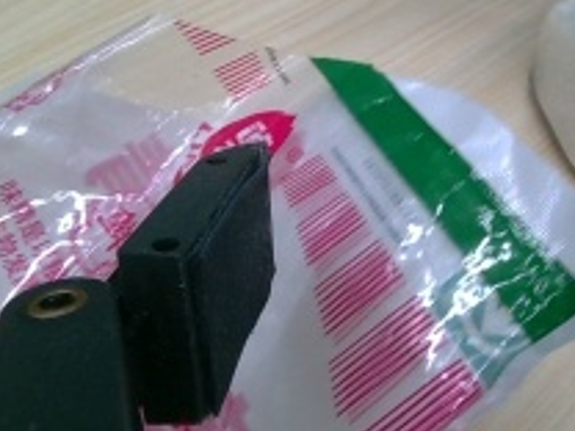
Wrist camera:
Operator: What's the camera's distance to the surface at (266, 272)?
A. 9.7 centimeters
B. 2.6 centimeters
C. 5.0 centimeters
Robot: A.
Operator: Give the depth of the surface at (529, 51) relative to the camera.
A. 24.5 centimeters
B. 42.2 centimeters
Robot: A.
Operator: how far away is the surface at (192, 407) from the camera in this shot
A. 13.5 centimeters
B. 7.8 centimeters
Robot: B.
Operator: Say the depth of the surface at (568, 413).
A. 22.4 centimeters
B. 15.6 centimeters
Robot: B.
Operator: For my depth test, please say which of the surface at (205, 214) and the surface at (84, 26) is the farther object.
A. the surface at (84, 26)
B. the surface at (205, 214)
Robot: A.
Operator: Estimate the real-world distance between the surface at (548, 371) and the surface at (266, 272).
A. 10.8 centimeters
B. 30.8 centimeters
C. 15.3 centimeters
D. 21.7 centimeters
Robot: A.
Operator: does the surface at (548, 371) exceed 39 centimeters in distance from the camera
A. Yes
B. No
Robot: B.
